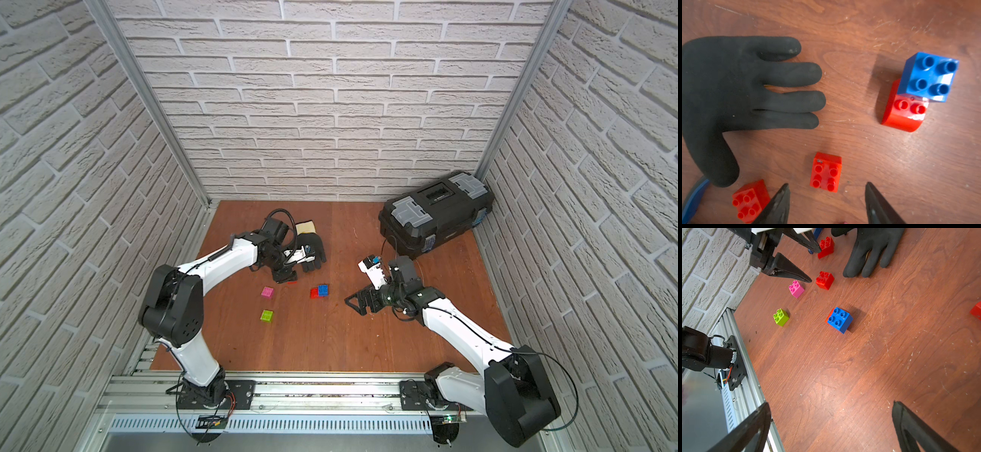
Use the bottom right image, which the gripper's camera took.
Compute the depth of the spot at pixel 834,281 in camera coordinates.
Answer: Roughly 29.1 cm.
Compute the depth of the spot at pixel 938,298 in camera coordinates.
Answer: Roughly 18.0 cm.
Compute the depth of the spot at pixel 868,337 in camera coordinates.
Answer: Roughly 21.7 cm.
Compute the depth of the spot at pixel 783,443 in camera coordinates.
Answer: Roughly 24.8 cm.
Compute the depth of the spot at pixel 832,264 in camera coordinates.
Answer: Roughly 31.1 cm.
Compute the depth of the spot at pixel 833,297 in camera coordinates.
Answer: Roughly 27.9 cm.
